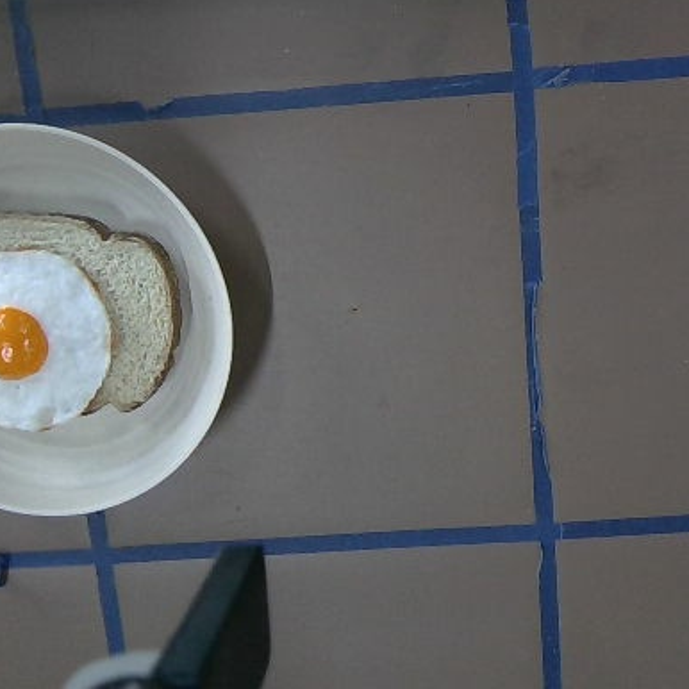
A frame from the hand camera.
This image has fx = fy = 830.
If the gripper is at the image centre, which way, right or left, must it move in the image to get away from the fried egg at (x=16, y=340)? right
Would a rightward sideways sweep of the gripper, in the camera's view, be the direction that could clip the fried egg at (x=16, y=340)? no
